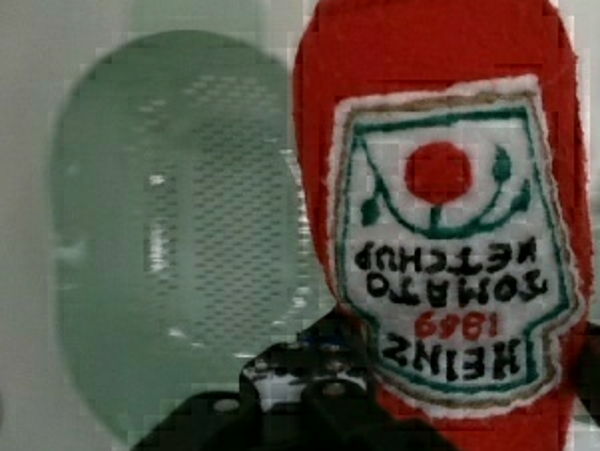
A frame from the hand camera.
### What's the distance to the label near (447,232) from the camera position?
11.9 cm

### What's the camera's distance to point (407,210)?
11.9 cm

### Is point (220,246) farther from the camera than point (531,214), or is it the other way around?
point (220,246)

